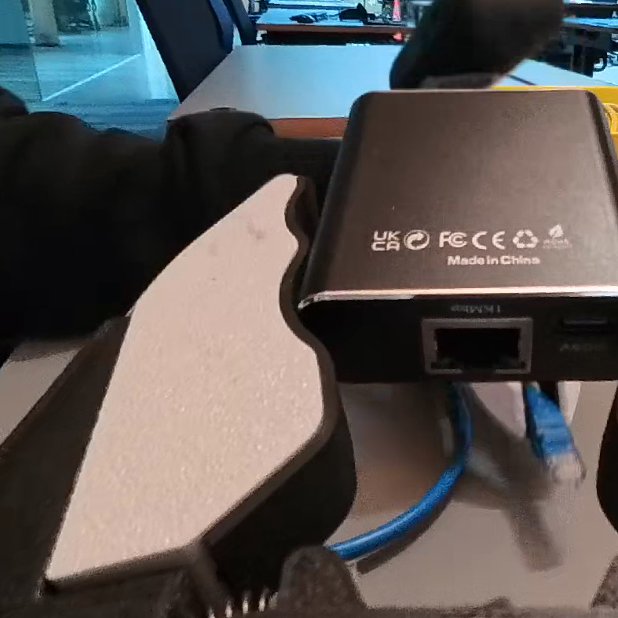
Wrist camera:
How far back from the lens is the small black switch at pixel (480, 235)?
9.2 centimetres
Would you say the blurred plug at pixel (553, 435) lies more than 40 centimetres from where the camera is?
no
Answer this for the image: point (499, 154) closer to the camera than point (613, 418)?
no
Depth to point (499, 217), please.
9.4 centimetres
